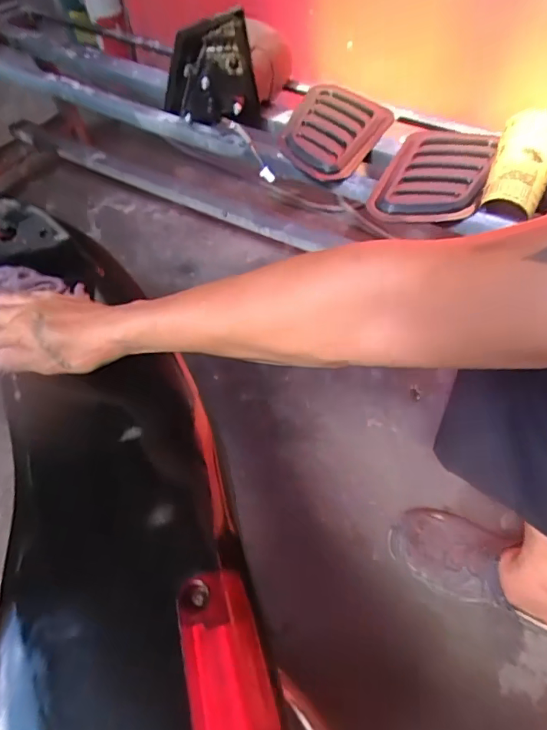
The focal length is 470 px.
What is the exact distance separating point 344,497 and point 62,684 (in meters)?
0.560

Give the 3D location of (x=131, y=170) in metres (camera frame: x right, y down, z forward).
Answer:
(-0.321, -0.440, 1.055)

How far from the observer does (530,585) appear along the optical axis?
563 millimetres

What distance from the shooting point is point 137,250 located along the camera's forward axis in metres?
1.149

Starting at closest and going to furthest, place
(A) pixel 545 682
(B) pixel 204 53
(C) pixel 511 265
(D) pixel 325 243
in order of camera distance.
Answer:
(C) pixel 511 265 → (A) pixel 545 682 → (B) pixel 204 53 → (D) pixel 325 243

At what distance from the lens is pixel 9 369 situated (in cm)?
43.4

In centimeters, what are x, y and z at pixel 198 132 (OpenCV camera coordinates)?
(-11.9, -37.3, 74.8)

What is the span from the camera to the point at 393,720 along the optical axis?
1.835 feet

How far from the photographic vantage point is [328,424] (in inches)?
32.51

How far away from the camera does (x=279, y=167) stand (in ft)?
2.320

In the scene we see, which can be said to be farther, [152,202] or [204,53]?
[152,202]

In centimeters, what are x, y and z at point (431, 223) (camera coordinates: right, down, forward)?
(21.0, -18.7, 61.6)

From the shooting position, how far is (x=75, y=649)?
274 mm

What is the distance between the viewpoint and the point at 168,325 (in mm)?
384

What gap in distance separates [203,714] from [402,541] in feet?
1.599

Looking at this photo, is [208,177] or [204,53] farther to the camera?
[208,177]

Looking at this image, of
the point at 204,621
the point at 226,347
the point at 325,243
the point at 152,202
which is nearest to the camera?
the point at 204,621

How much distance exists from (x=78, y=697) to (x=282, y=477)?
0.542 meters

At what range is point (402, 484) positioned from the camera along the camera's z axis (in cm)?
77.5

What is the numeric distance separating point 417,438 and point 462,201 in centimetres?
39.7

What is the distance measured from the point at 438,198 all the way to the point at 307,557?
53.9 centimetres

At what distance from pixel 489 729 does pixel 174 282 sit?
3.024 ft
